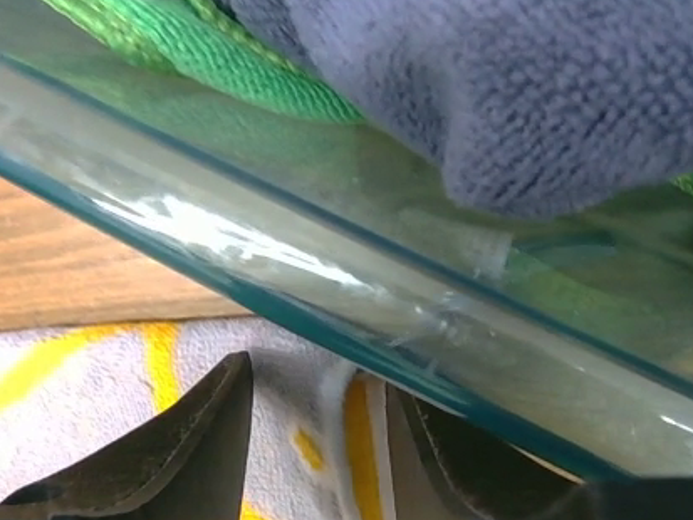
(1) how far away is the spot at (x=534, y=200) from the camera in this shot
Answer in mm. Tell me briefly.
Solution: The distance from the camera to the spot at (x=534, y=200) is 66 mm.
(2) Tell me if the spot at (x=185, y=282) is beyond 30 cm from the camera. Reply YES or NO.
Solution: NO
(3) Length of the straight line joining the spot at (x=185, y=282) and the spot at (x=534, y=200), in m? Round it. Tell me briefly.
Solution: Straight-line distance, the spot at (x=185, y=282) to the spot at (x=534, y=200): 0.12 m.
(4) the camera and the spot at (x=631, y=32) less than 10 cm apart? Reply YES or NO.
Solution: YES
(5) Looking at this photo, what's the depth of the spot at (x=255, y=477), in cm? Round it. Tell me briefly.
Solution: The spot at (x=255, y=477) is at a depth of 17 cm.
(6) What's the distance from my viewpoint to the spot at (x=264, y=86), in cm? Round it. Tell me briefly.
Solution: In this image, the depth of the spot at (x=264, y=86) is roughly 11 cm.
